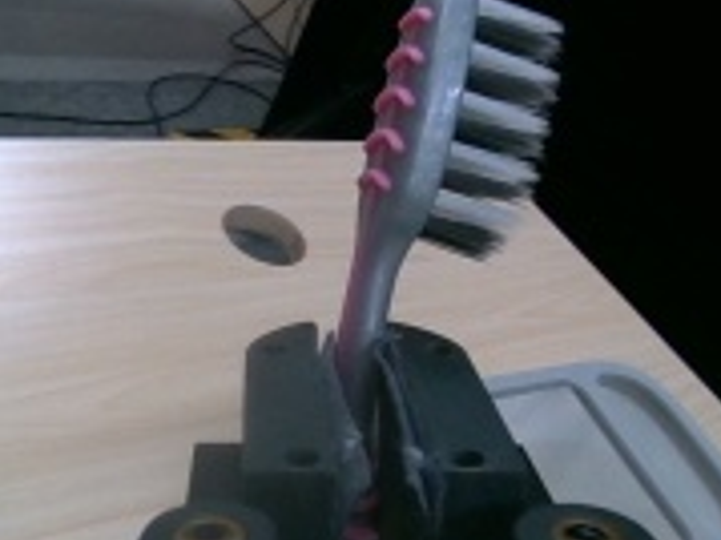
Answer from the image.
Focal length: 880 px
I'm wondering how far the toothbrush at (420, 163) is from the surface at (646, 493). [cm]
approximately 22.1 cm
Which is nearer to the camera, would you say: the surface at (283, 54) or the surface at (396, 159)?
the surface at (396, 159)
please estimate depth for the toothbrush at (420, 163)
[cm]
approximately 9.8 cm
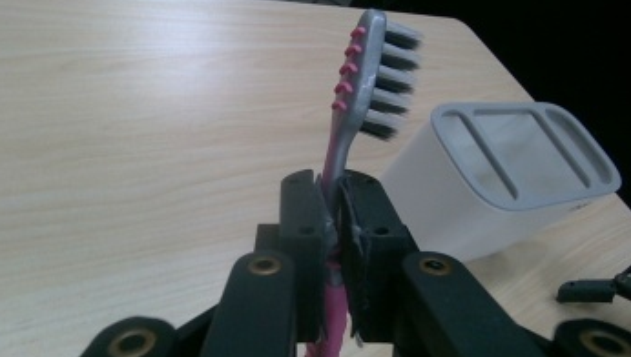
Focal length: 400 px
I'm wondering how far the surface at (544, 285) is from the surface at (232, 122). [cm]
approximately 30.9 cm
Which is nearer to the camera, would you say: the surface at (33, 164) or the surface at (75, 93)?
the surface at (33, 164)
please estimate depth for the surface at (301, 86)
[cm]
approximately 38.7 cm
